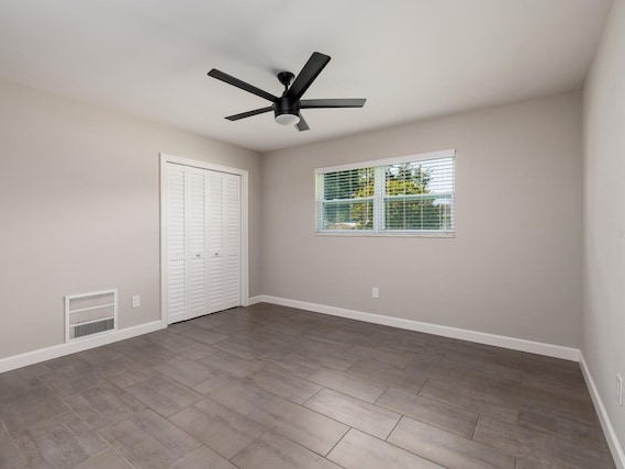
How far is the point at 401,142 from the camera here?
3.90 m

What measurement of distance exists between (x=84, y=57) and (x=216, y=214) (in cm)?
251

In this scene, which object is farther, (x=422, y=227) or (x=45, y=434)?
(x=422, y=227)

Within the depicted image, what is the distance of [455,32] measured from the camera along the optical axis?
2.10m

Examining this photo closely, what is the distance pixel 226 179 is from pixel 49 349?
2897 mm

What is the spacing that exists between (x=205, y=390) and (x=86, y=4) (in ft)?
8.69

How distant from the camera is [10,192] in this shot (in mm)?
2733

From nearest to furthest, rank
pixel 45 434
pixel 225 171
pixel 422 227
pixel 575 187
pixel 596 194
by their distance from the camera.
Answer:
pixel 45 434 < pixel 596 194 < pixel 575 187 < pixel 422 227 < pixel 225 171

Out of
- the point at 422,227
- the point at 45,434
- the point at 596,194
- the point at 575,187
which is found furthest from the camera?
the point at 422,227

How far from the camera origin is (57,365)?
2.83 m

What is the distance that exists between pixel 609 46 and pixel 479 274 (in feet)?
7.06

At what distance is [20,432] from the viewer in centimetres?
189

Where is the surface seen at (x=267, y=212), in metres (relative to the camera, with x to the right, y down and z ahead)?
(-0.75, -0.37, 5.25)

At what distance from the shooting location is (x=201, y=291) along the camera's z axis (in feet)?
14.5

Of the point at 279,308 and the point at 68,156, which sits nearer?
the point at 68,156

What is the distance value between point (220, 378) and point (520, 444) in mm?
2099

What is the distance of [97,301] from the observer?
10.8ft

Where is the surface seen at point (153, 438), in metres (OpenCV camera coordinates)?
(-0.94, 1.20, 1.84)

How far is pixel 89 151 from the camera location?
10.6 feet

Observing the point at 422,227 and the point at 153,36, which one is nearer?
the point at 153,36

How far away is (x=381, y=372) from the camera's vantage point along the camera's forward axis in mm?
2709

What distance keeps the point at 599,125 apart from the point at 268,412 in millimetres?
2986

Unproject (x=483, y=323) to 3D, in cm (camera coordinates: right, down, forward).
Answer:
(183, 95, 338)
